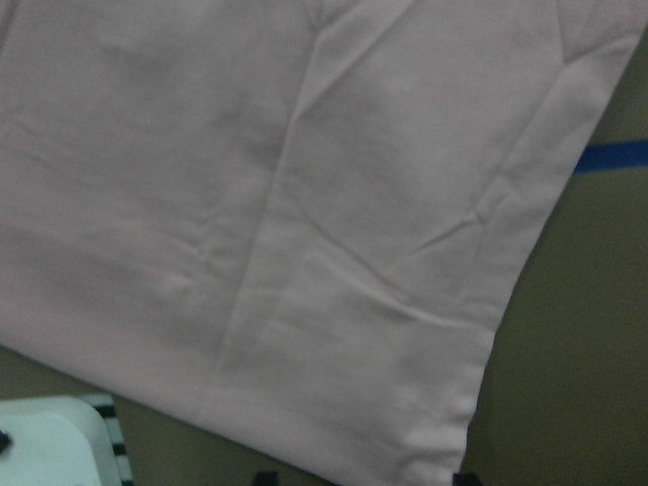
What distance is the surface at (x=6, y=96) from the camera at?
7.2 inches.
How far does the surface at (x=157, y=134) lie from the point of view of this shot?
7.3 inches.
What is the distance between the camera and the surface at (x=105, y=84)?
7.1 inches.
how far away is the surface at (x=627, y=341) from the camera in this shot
7.6 inches.
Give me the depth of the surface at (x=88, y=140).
7.3 inches.
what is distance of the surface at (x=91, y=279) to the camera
7.7 inches.
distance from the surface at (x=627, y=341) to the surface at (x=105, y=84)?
9.2 inches.
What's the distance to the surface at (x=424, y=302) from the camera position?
7.5 inches.
